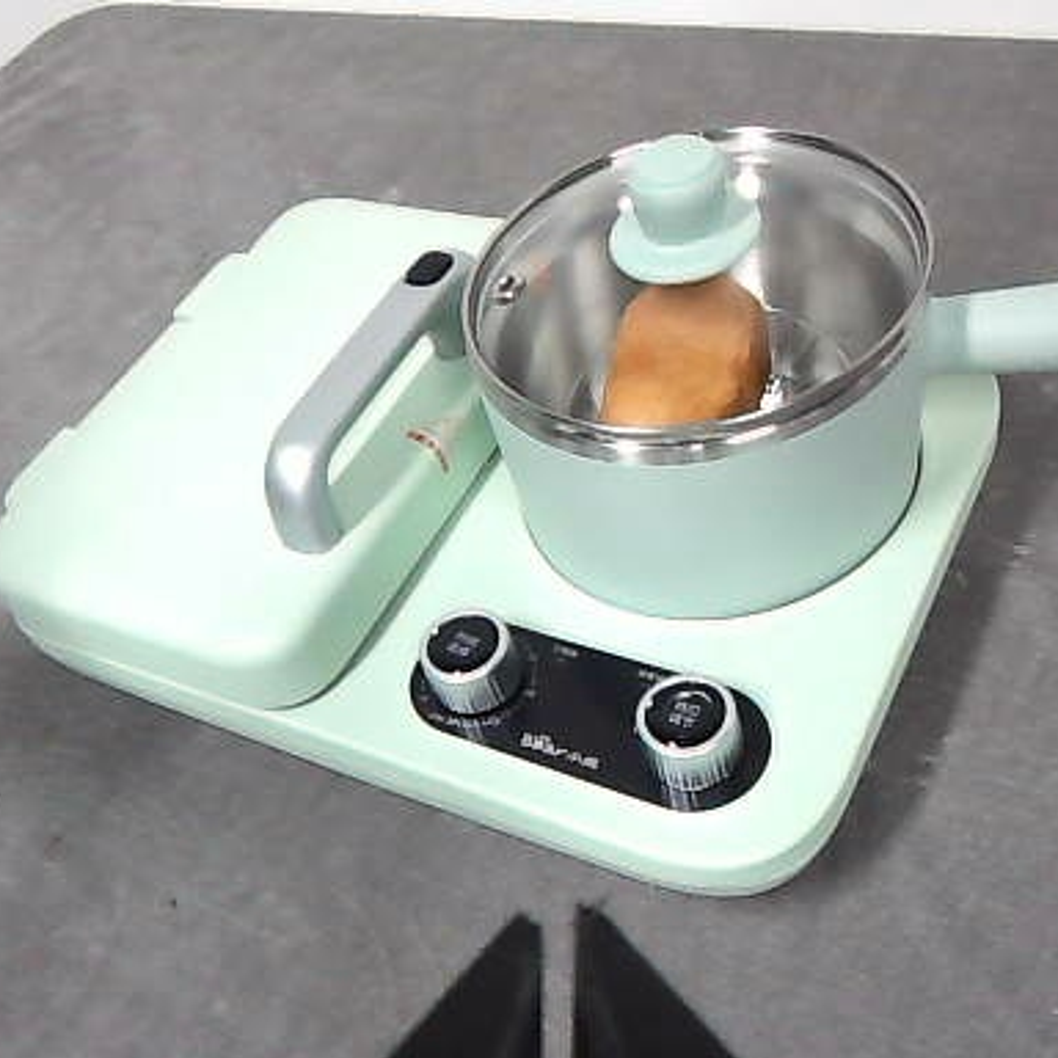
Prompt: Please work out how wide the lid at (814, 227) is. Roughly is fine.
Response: Something like 10 cm.

